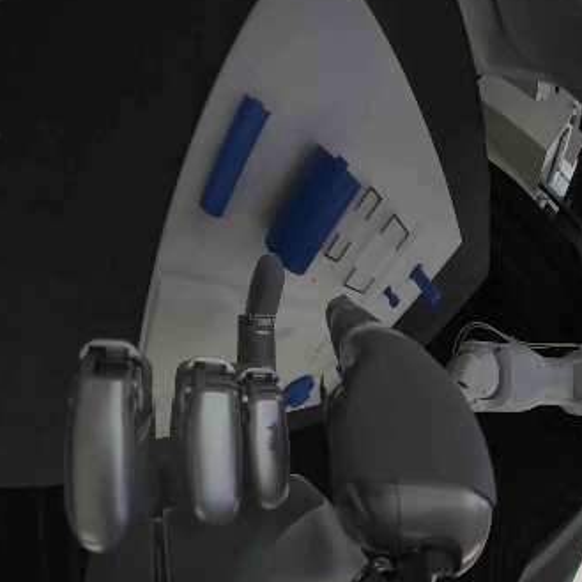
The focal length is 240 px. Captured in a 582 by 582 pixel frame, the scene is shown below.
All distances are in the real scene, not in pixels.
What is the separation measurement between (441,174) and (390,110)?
11.2 centimetres

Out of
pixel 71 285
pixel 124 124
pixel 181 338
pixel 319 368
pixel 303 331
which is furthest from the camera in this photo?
pixel 319 368

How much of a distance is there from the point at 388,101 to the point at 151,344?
0.215 metres

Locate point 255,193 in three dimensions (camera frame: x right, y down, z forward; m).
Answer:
(-0.020, -0.047, 0.137)

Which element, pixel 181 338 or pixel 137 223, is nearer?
pixel 137 223

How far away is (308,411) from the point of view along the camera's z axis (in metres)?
0.480

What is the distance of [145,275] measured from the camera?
13.0 cm

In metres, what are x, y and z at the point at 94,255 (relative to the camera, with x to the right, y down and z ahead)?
(-0.108, -0.020, 0.106)

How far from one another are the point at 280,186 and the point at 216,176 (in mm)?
46

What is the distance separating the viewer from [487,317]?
38.16 inches

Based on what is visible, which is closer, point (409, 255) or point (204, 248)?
point (204, 248)

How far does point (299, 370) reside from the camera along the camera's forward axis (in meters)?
0.323

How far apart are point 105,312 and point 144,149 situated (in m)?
0.088

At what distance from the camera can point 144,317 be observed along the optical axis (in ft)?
0.466

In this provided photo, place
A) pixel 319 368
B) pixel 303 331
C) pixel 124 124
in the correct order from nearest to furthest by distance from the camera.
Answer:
pixel 124 124 < pixel 303 331 < pixel 319 368

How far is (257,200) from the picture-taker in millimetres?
141

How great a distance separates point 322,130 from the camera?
0.438ft

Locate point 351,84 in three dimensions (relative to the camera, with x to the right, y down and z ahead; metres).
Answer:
(0.035, -0.100, 0.123)

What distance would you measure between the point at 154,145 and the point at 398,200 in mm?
195

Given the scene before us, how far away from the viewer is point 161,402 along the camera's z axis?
205 millimetres

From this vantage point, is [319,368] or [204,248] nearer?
[204,248]

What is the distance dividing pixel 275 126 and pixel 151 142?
0.063m

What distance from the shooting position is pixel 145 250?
12.3cm
